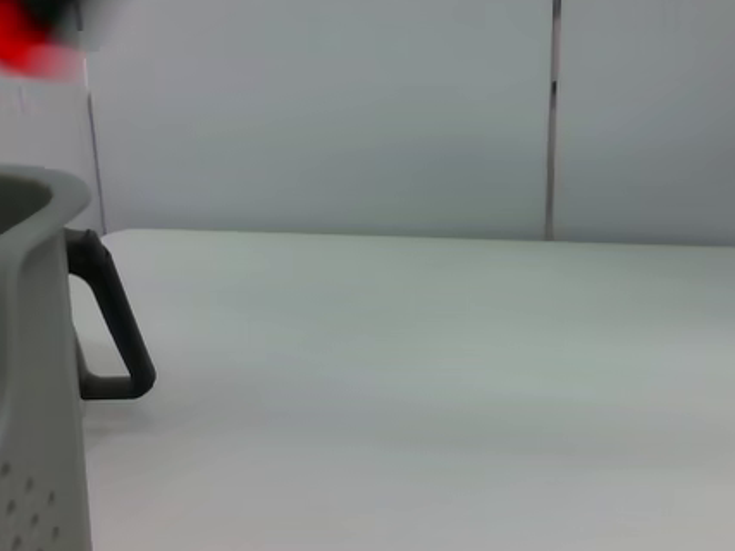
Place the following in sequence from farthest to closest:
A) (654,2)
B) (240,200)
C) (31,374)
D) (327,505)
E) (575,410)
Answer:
1. (240,200)
2. (654,2)
3. (575,410)
4. (327,505)
5. (31,374)

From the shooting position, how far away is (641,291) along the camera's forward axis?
0.726 meters

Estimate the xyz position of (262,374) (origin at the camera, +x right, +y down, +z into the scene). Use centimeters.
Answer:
(-6.1, 5.8, 61.3)

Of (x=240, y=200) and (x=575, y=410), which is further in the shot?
(x=240, y=200)

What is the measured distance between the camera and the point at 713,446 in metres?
0.524

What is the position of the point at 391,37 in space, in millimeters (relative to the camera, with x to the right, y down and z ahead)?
(19, -188, 824)

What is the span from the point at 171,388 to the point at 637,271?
359 millimetres

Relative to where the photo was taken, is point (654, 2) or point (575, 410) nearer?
point (575, 410)

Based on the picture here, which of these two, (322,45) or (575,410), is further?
(322,45)

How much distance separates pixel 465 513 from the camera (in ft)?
1.547

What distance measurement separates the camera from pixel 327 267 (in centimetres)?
78.7

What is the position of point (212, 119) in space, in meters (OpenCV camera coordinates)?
(-0.130, -0.131, 0.876)

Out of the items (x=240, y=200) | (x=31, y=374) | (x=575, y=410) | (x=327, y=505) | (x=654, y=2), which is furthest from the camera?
(x=240, y=200)

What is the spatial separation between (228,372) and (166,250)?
0.247m

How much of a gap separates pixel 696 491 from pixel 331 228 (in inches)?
18.19

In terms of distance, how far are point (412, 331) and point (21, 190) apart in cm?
39.7

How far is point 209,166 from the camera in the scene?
890 millimetres

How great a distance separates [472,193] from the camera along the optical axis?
2.803ft

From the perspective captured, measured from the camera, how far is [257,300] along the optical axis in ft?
2.390

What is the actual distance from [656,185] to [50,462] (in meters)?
0.644

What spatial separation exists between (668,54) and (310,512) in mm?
488

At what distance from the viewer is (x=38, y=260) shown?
249 millimetres

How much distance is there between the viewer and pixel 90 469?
1.696ft
